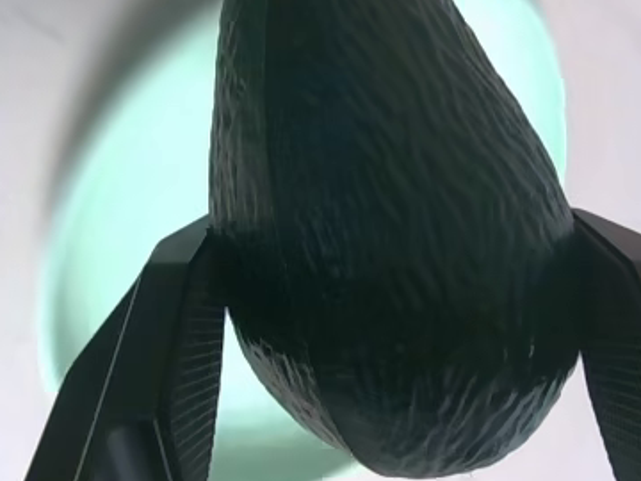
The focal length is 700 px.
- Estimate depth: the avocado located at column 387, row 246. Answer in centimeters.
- Approximately 8.7 centimeters.
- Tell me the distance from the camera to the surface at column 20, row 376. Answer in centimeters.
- It's roughly 19.2 centimeters from the lens.
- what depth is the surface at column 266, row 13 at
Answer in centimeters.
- The camera is 9.2 centimeters from the surface at column 266, row 13.
